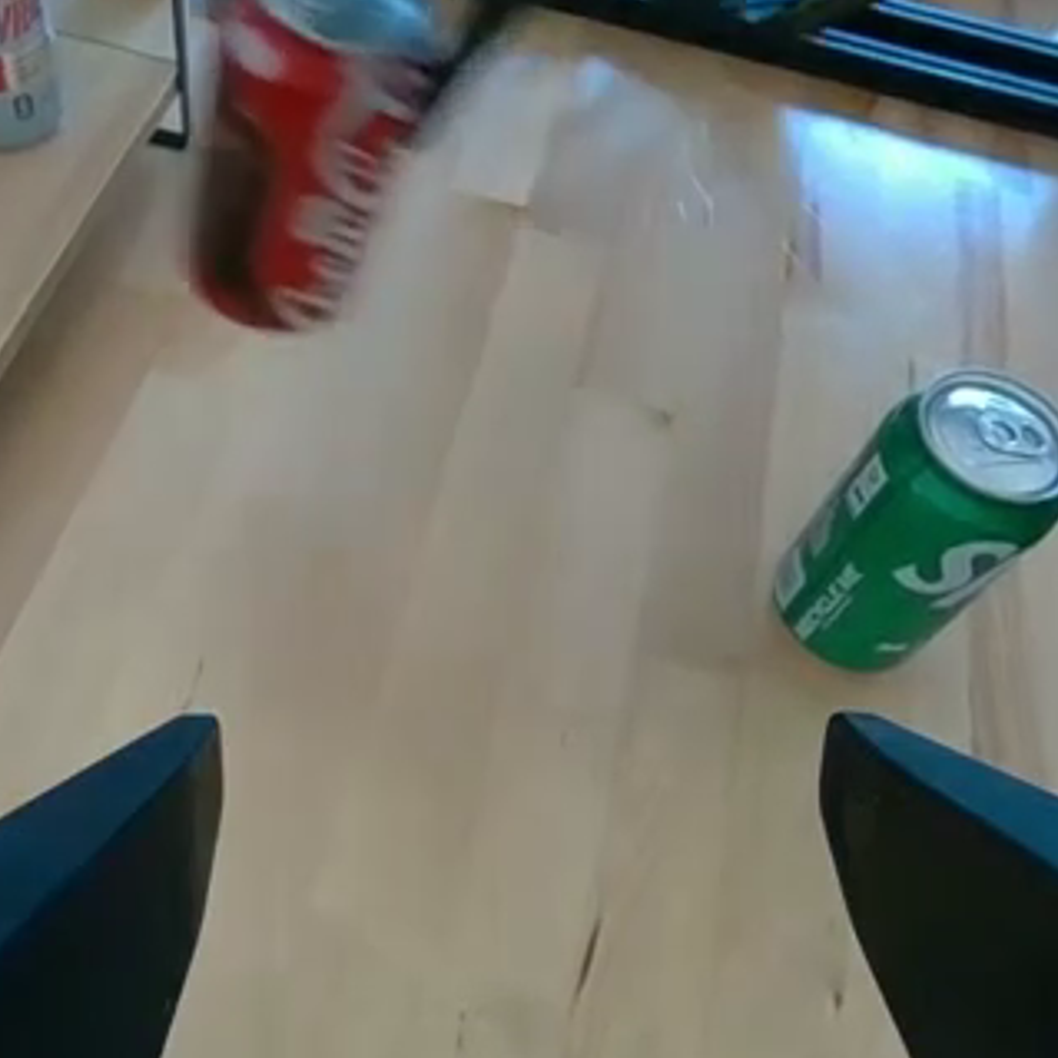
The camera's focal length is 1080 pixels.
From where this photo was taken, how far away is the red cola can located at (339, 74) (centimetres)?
around 30cm

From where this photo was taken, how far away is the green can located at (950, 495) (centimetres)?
around 35cm

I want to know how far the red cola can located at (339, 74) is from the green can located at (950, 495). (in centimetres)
around 23cm

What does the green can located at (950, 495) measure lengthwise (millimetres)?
around 124mm

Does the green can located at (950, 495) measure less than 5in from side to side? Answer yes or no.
yes

